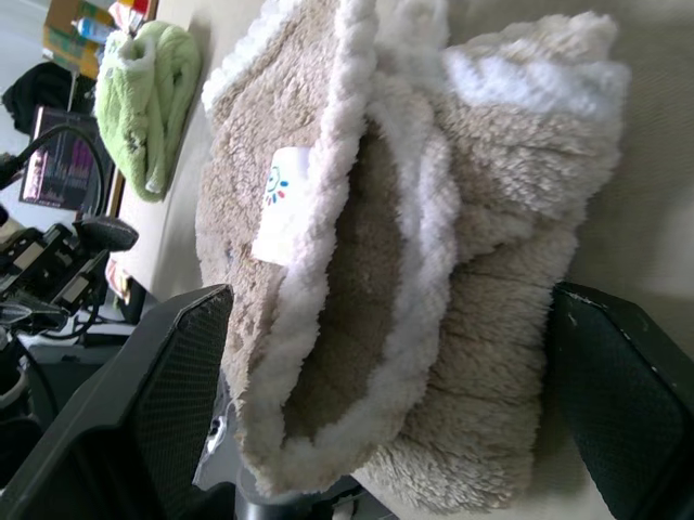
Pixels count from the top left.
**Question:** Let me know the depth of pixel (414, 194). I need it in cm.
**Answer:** Roughly 8.1cm.

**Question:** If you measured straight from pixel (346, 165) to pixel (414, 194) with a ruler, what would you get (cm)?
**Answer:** Around 1.5cm.

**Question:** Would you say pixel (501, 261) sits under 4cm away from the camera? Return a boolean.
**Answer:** false

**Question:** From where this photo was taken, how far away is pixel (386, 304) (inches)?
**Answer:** Somewhere near 3.3in.

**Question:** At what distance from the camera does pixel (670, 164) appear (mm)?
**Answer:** Pixel (670, 164) sits about 78mm away.

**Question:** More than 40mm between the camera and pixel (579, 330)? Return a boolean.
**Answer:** true

